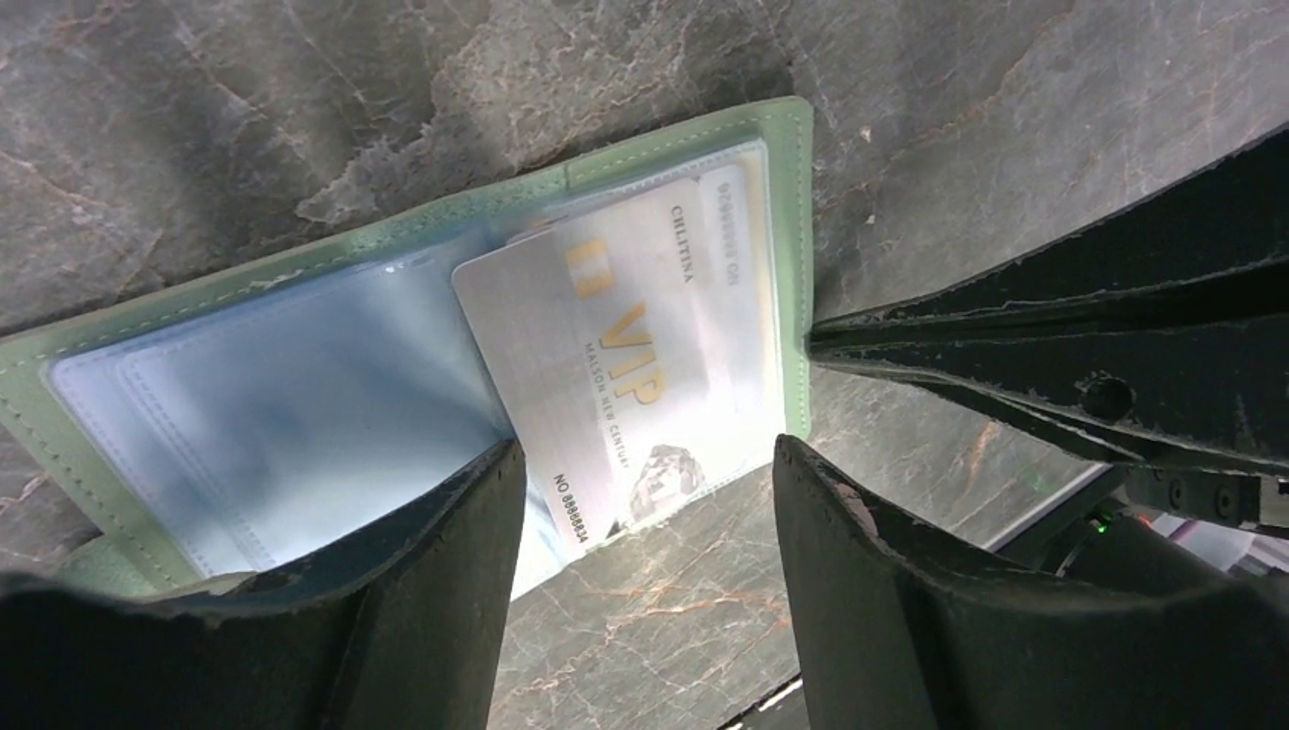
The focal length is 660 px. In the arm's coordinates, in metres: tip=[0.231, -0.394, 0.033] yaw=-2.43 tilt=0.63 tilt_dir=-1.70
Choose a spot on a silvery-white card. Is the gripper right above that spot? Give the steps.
Silvery-white card: pixel (639, 350)
Going straight down, the gripper lands at: (619, 420)
Gap right in the image ~ 0.006 m
Gap up in the image ~ 0.017 m
Image right, in the arm's axes = (cos(yaw), sin(yaw)) = (cos(-2.43), sin(-2.43)) = (-0.757, -0.653)
Image up, in the arm's axes = (-sin(yaw), cos(yaw)) = (0.653, -0.757)
Move = gap right * image right + gap up * image up = 0.006 * (-0.757, -0.653) + 0.017 * (0.653, -0.757) = (0.007, -0.017) m
Target = tip + move = (0.231, -0.394) + (0.007, -0.017) = (0.238, -0.411) m
Distance to move = sqrt(0.007**2 + (-0.017)**2) = 0.018 m
Lined up (within 0.02 m)? 0.018 < 0.02, so yes
